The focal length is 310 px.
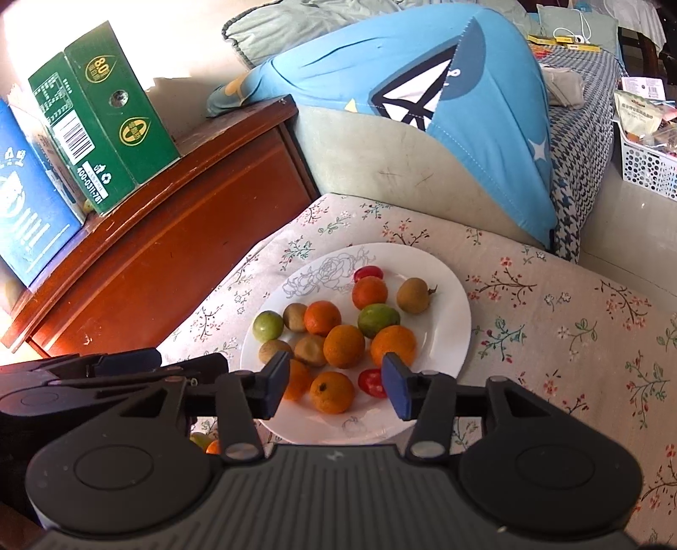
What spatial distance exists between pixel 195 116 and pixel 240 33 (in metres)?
0.237

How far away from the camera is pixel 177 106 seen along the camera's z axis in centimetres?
58.4

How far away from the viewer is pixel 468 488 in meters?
0.044

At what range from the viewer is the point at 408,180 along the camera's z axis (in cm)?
31.7

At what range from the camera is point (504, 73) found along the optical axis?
16.5 cm

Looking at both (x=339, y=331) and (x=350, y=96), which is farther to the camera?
(x=350, y=96)

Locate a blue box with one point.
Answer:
(30, 203)

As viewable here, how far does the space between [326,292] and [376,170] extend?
0.504ft

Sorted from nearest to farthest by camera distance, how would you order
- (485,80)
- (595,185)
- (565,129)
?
1. (485,80)
2. (565,129)
3. (595,185)

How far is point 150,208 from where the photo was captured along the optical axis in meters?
0.299

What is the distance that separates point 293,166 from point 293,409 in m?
0.325

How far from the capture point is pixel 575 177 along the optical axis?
0.334m

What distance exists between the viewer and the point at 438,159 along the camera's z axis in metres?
0.265

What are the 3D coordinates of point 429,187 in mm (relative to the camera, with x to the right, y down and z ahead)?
(98, -99, 301)

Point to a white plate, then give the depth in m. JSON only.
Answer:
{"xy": [448, 296], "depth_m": 0.241}

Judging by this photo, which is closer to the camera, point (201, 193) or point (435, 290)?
point (435, 290)

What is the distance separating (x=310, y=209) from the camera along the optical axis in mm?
431

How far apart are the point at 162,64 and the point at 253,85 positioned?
1.218ft

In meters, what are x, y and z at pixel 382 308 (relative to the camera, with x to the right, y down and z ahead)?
(0.037, 0.019, 0.237)
